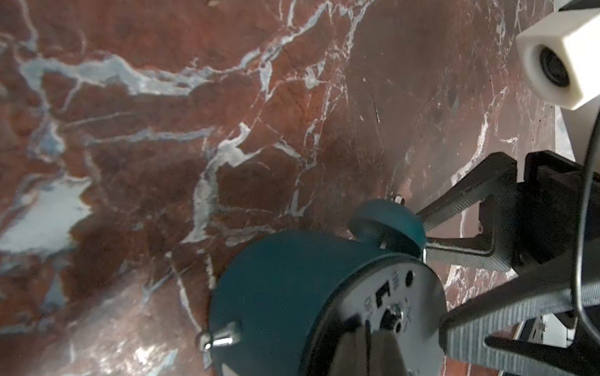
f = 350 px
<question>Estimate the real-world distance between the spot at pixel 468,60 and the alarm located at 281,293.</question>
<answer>Looks like 22.9 centimetres.</answer>
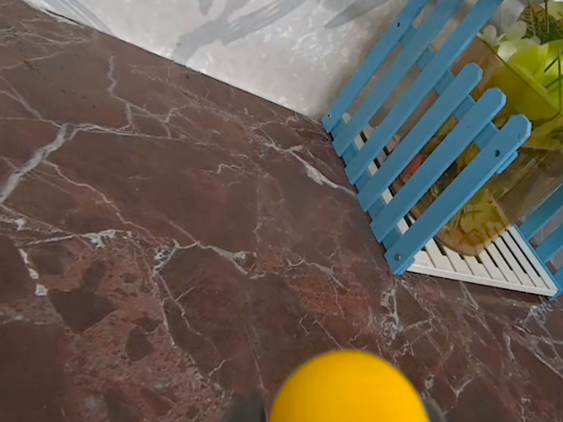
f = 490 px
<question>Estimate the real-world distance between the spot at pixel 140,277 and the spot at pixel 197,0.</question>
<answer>Looks like 29.5 centimetres.</answer>
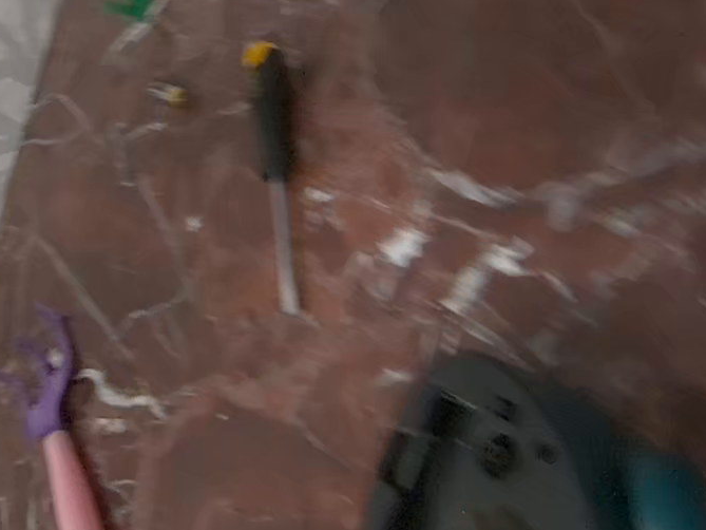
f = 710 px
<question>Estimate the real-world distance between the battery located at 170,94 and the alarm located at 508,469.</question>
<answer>Looks like 36.2 centimetres.</answer>
